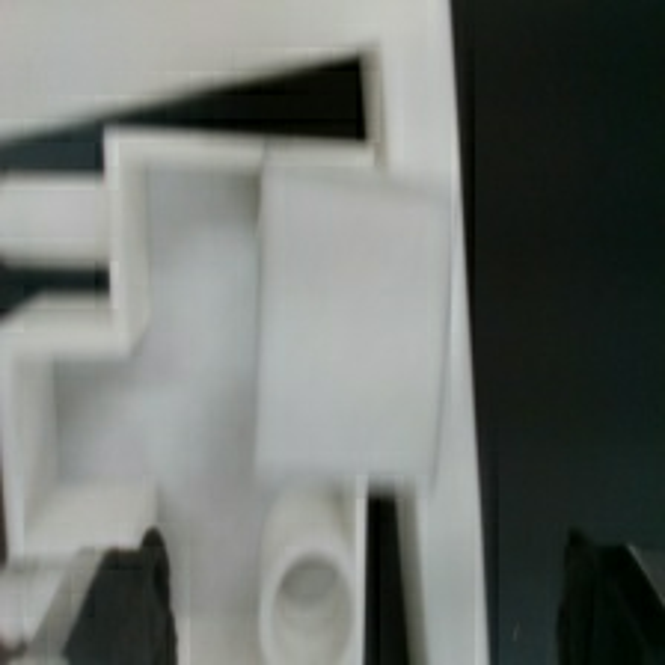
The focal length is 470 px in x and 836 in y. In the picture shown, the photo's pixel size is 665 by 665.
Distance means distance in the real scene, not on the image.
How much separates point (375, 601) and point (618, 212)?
0.12 meters

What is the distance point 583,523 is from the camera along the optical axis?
0.19m

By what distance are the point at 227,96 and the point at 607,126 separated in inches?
5.25

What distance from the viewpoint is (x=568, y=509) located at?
0.617 ft

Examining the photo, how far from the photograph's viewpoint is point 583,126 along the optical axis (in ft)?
0.55

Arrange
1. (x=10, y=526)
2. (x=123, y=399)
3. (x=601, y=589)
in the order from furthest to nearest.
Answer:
1. (x=123, y=399)
2. (x=10, y=526)
3. (x=601, y=589)

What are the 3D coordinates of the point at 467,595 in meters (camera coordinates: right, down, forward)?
(0.043, 0.050, 0.155)

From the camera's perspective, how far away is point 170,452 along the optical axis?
163 millimetres

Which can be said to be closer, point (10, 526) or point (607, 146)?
point (10, 526)

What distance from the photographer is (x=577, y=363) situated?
180mm

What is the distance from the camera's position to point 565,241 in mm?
173

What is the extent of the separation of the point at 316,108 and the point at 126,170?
5.9cm

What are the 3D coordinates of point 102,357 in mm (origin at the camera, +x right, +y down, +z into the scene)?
(-77, 6, 155)

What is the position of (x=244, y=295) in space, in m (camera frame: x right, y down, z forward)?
(-0.031, -0.006, 0.159)

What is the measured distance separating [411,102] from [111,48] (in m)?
0.08

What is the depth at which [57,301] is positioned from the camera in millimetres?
143

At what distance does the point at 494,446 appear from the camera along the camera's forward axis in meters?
0.18

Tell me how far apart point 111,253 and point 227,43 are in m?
0.04

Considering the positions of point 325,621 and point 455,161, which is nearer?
point 455,161

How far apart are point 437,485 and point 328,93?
79 mm

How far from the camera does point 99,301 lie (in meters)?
0.14

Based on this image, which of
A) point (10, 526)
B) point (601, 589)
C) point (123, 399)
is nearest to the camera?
point (601, 589)
